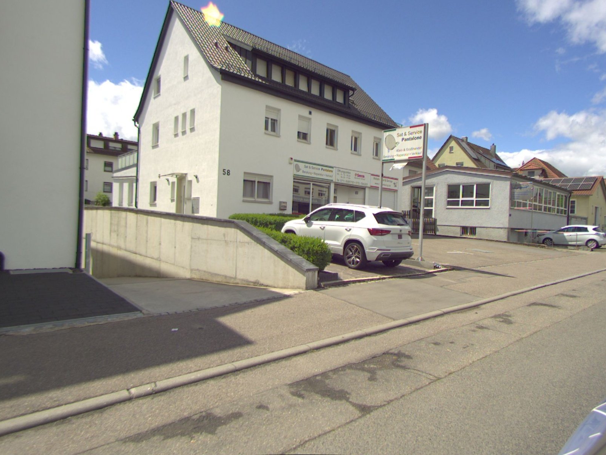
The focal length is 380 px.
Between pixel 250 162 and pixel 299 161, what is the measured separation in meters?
3.01

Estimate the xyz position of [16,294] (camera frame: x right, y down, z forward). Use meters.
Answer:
(-4.70, 1.06, 6.18)

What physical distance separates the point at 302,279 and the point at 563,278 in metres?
7.76

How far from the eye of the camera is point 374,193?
24315 millimetres

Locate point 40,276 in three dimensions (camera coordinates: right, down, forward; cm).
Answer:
(-546, 99, 781)

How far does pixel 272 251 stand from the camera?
8264 millimetres

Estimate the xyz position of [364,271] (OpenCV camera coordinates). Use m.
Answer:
(1.52, 1.03, 9.25)

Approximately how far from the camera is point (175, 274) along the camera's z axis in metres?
12.3

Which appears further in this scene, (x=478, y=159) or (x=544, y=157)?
(x=544, y=157)

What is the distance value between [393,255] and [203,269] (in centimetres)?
533

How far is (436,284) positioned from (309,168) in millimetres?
12870

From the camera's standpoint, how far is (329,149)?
69.5 ft

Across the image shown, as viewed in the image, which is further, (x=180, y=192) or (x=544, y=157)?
(x=544, y=157)

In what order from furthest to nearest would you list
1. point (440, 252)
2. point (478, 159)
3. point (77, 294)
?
point (478, 159) > point (440, 252) > point (77, 294)

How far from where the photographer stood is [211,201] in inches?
678

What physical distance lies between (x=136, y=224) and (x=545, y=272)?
583 inches

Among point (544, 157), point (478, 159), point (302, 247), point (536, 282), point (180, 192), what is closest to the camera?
point (302, 247)

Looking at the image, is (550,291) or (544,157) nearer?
(550,291)

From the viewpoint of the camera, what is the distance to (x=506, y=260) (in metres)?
13.6

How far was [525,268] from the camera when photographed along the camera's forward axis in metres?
12.0

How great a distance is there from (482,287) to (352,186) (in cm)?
1588

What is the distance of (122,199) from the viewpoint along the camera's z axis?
28.3m

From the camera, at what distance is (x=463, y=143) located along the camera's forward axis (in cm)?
4820
